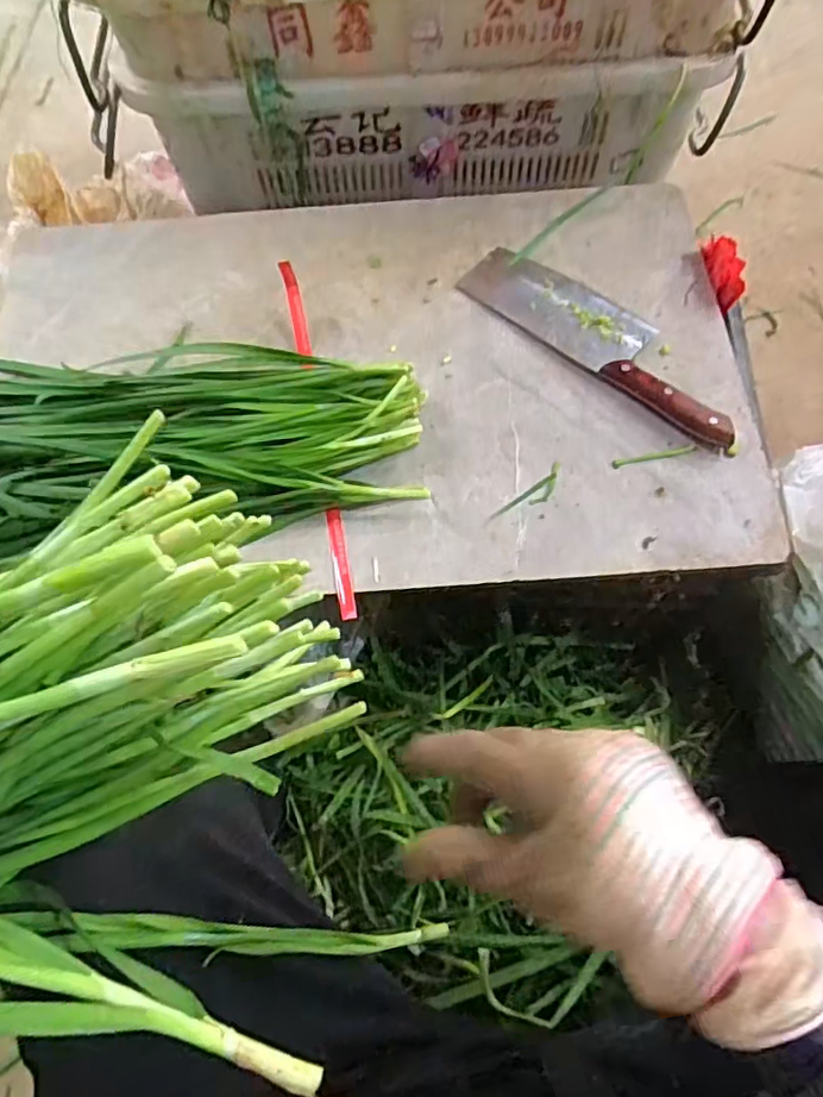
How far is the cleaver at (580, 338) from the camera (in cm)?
60.6
